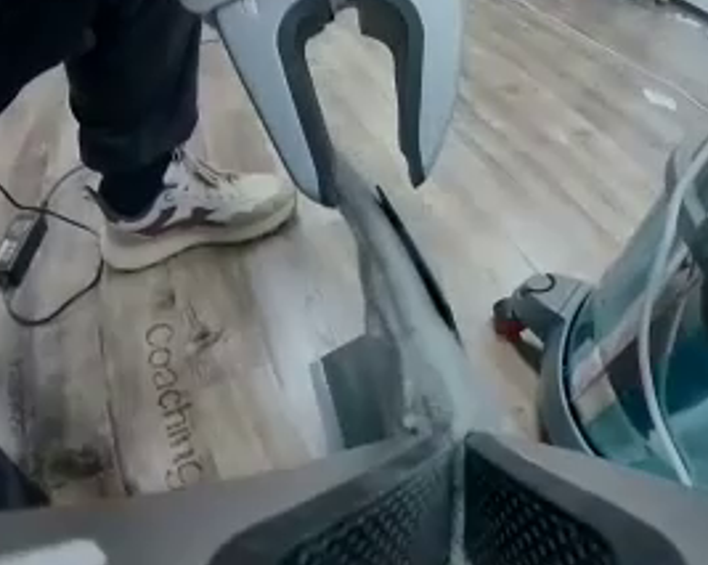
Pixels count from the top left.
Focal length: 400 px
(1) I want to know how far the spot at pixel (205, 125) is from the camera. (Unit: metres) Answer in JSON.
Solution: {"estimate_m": 0.808}
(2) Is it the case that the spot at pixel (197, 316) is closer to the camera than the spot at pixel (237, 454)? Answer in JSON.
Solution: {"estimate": false}
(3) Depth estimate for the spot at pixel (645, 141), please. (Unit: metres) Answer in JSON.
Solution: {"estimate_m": 0.859}
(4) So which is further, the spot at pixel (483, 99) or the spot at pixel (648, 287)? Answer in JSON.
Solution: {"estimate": "spot at pixel (483, 99)"}
